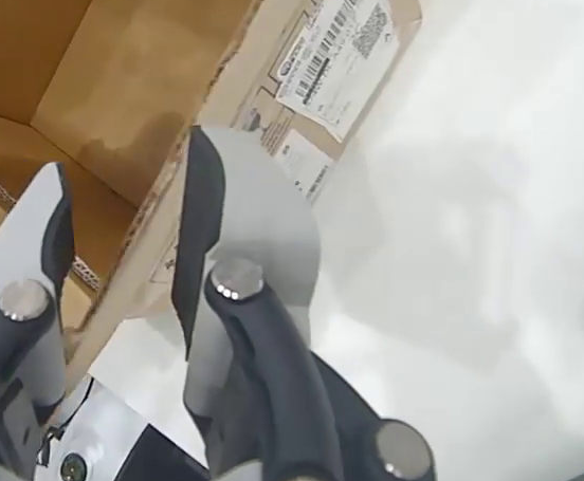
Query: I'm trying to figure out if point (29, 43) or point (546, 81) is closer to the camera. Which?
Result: Point (546, 81).
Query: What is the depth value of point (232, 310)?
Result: 8.0cm.
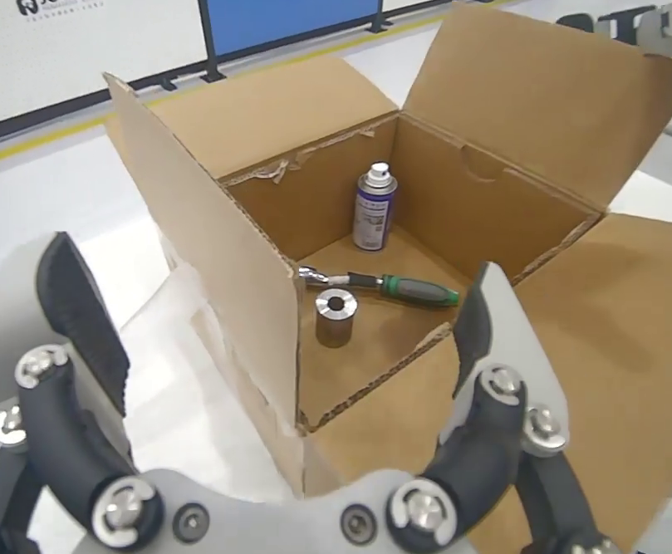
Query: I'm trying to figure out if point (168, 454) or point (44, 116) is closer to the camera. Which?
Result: Point (168, 454).
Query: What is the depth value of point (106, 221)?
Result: 140.6cm.
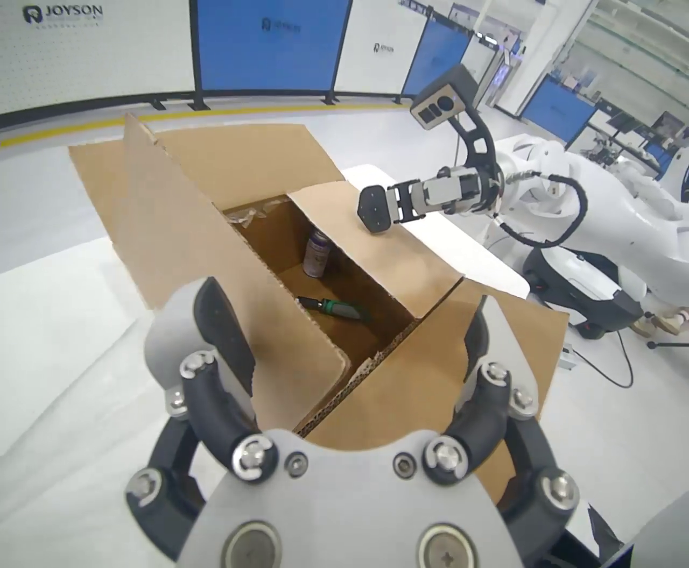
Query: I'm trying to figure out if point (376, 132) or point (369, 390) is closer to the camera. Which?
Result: Point (369, 390).
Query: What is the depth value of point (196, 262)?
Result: 16.4cm.
